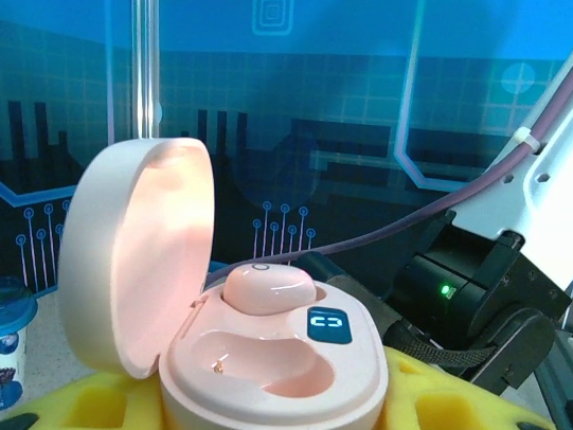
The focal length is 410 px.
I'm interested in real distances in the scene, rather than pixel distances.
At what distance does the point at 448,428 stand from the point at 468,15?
69.5 cm

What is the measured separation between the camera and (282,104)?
748mm

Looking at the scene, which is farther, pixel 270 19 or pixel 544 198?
pixel 270 19

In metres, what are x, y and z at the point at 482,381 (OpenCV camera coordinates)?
(0.095, 0.081, 0.200)

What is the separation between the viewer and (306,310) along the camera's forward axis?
85 mm

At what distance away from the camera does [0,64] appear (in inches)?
21.96

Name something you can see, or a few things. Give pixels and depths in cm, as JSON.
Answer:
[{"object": "pink charging case", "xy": [280, 383], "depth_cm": 6.8}, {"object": "lid", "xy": [137, 256], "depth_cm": 7.3}]

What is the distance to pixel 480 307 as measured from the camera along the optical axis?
207 millimetres

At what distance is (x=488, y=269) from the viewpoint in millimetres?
216

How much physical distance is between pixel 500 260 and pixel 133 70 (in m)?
0.77

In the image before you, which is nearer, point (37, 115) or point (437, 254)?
point (437, 254)

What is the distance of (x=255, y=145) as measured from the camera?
78.0cm

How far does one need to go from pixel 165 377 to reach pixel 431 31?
2.309ft

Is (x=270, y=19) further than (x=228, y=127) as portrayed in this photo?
No

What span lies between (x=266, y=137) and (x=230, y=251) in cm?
24.5

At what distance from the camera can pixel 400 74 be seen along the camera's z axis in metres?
0.67

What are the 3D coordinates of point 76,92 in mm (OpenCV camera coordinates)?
(-356, -208, 685)

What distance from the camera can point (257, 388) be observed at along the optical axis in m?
0.06
